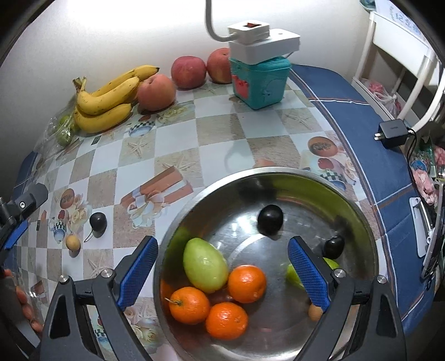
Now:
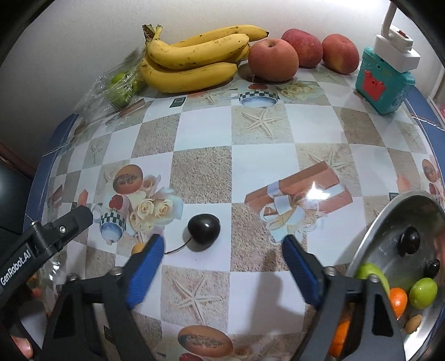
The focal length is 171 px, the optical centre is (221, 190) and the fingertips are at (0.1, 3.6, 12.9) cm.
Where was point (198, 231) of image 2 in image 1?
[93, 223]
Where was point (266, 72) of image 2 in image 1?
[148, 106]
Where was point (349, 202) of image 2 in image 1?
[190, 192]
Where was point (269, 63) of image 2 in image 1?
[147, 98]
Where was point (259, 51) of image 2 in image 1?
[140, 90]
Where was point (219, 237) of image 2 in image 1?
[107, 227]
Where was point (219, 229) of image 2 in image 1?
[106, 222]
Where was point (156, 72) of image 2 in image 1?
[83, 118]
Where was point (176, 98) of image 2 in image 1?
[96, 137]
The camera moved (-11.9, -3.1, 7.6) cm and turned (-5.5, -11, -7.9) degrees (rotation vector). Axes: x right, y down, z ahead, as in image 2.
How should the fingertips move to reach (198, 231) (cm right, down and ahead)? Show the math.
Match in image 1: (93, 223)
Lens distortion: too large to triangulate
Depth by eye ≈ 13.3 cm
Right of the camera = (x - centre x) × depth / focal length = (198 - 221) × 13.3 / 171 = -1.8 cm
Down from the camera = (y - centre y) × depth / focal length = (231 - 190) × 13.3 / 171 = 3.2 cm
From the fingertips = (right, down, depth) - fingertips = (-1.8, 3.2, 13.3) - (0.1, 3.6, 12.9) = (-1.9, -0.4, 0.4) cm
Would the fingertips close on that exact spot? yes
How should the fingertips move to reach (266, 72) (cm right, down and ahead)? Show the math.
Match in image 1: (148, 106)
Lens distortion: too large to triangulate
Depth by eye ≈ 18.4 cm
Right of the camera ≈ 6.1 cm
Down from the camera ≈ -16.0 cm
From the fingertips = (right, down, depth) - fingertips = (6.1, -16.0, 18.4) - (0.1, 3.6, 12.9) = (6.0, -19.6, 5.5) cm
Would the fingertips close on that exact spot? no
